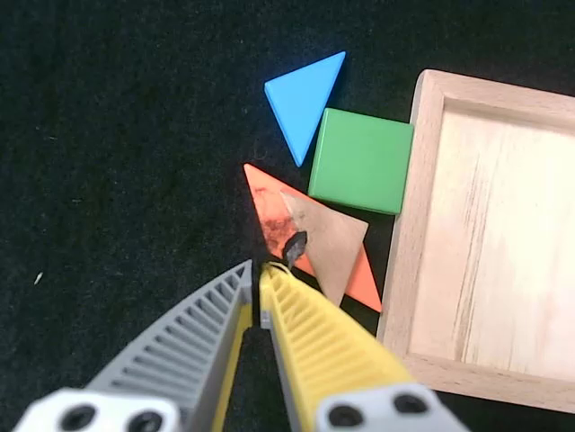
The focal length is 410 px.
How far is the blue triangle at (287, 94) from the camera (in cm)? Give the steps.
Actual size: about 2.4 cm
Edges: (264, 86), (324, 109)
Size in the image = sqrt((324 - 264)^2 + (109 - 86)^2) = 64 px
Depth = focal length * actual size / size in the image = 410 * 2.4 / 64 = 15.4 cm
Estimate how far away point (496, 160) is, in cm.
16.0
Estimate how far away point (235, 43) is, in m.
0.16
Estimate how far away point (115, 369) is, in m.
0.09
